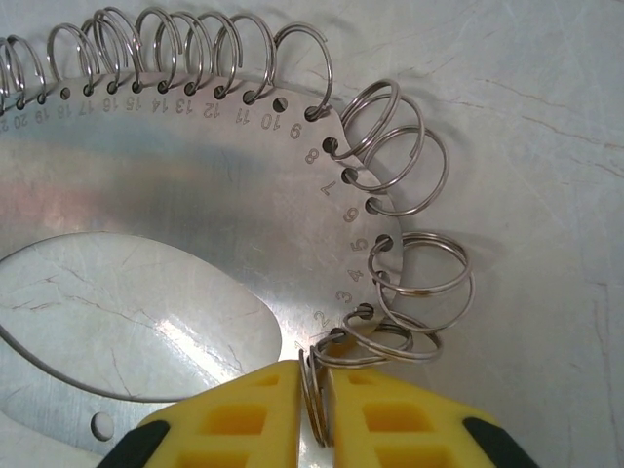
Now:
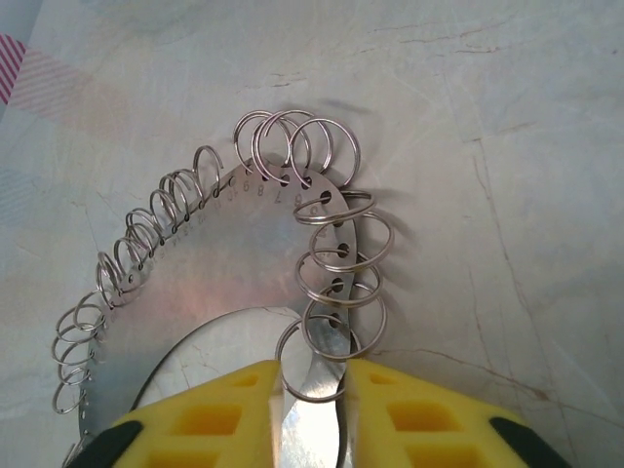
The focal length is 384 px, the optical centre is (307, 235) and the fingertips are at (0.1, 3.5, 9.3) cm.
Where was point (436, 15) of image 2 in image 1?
[576, 101]
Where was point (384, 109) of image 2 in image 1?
[489, 200]
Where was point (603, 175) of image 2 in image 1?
out of view
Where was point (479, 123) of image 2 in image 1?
[608, 266]
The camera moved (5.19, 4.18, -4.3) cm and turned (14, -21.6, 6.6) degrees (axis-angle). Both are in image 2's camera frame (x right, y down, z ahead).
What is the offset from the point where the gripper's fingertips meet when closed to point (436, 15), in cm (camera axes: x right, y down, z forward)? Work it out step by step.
Same point in image 1: (576, 101)
Lens distortion: small
Without the rotation = (576, 101) rotated by (-14, 21.6, -6.6) degrees = (823, 116)
Parallax in x = 823 - 436 = 387 px
Pixels from centre = 823 - 307 = 516 px
Depth = (focal length * move right - pixels from centre * move ahead) / parallax = (384 * 5.19 - 516 * (-4.3)) / 387 = (1992.96 - (-2218.8)) / 387 = 4211.76 / 387 = 10.9 cm
Right of the camera = (x - centre x) * depth / focal length = (436 - 307) * 10.9 / 384 = 3.7 cm
Down from the camera = (y - centre y) * depth / focal length = (15 - 235) * 10.9 / 384 = -6.2 cm
Offset = (right, down, depth) - fingertips = (3.7, -6.2, 10.9) - (0.1, 3.5, 9.3) = (3.6, -9.7, 1.6) cm
Between the fingers? no
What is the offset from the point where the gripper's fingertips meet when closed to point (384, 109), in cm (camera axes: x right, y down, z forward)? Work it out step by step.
Same point in image 1: (489, 200)
Lens distortion: small
Without the rotation = (489, 200) rotated by (-14, 21.6, -6.6) degrees = (717, 262)
Parallax in x = 717 - 384 = 333 px
Pixels from centre = 717 - 307 = 410 px
Depth = (focal length * move right - pixels from centre * move ahead) / parallax = (384 * 5.19 - 410 * (-4.3)) / 333 = (1992.96 - (-1763)) / 333 = 3755.96 / 333 = 11.3 cm
Right of the camera = (x - centre x) * depth / focal length = (384 - 307) * 11.3 / 384 = 2.3 cm
Down from the camera = (y - centre y) * depth / focal length = (109 - 235) * 11.3 / 384 = -3.7 cm
Offset = (right, down, depth) - fingertips = (2.3, -3.7, 11.3) - (0.1, 3.5, 9.3) = (2.2, -7.2, 2.0) cm
Between the fingers? no
